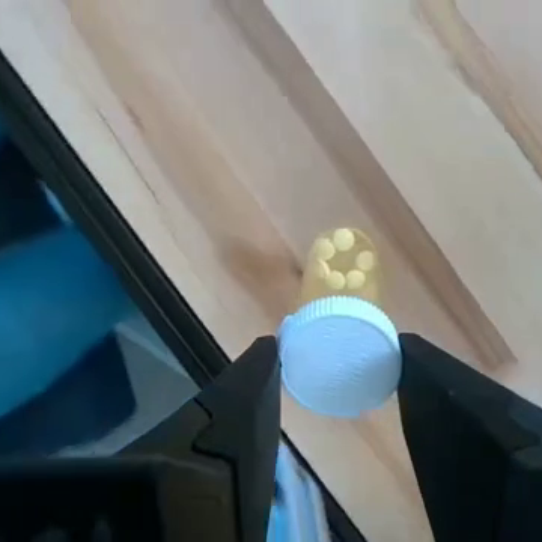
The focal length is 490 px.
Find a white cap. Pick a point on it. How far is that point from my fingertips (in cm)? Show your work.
Where the fingertips would meet: at (345, 355), depth ≈ 10.9 cm
White cap: at (339, 348), depth ≈ 9.8 cm
Ahead = object depth - fingertip depth = 9.8 - 10.9 = -1.1 cm
Right of the fingertips ≈ -0.2 cm
Down from the fingertips ≈ -0.3 cm
Distance = sqrt(ahead^2 + right^2 + down^2) = sqrt((-1.1)^2 + (-0.2)^2 + (-0.3)^2) = 1.2 cm
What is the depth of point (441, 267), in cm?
16.0
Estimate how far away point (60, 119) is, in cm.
19.0
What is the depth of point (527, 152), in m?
0.14
